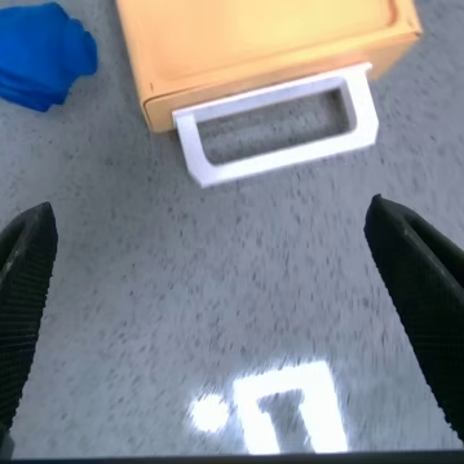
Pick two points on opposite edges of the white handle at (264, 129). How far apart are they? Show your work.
Real span ~ 14.6 cm
Endpoints: (184, 150), (373, 102)
Span in the image = sqrt((373 - 184)**2 + (150 - 102)**2) = 195 px
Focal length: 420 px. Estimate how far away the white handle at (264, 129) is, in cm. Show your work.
Depth = focal length * real span / span in the image = 420 * 14.6 / 195 = 31.4 cm
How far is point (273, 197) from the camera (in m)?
0.351
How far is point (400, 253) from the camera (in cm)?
10.0
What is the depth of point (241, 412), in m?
0.337
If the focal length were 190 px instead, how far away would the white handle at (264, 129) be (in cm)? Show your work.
Depth = focal length * real span / span in the image = 190 * 14.6 / 195 = 14.2 cm
